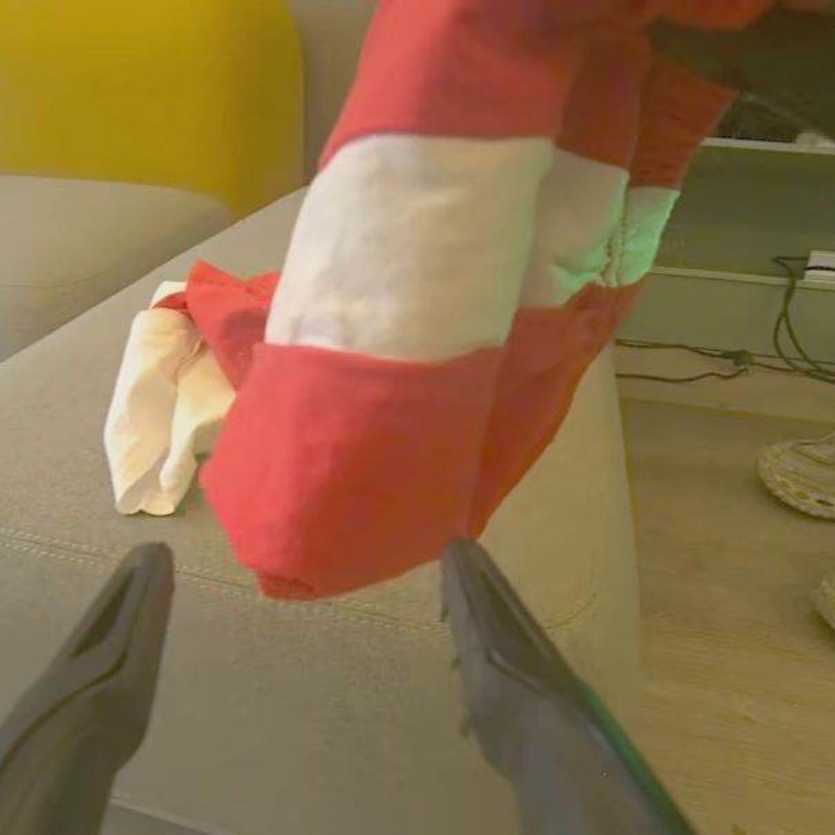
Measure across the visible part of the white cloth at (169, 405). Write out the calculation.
Actual size: about 13.4 cm
Opposite edges: (139, 512), (193, 323)
Size in pixels = sqrt((193 - 139)^2 + (512 - 323)^2) = 197 px
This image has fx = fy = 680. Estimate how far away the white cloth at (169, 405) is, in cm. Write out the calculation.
Distance from the camera = focal length * actual size / size in pixels = 680 * 13.4 / 197 = 46.3 cm
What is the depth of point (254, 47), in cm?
119.4
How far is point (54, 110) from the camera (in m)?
1.319
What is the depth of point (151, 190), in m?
1.252
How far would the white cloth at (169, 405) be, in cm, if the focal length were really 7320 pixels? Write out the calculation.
Distance from the camera = focal length * actual size / size in pixels = 7320 * 13.4 / 197 = 497.9 cm
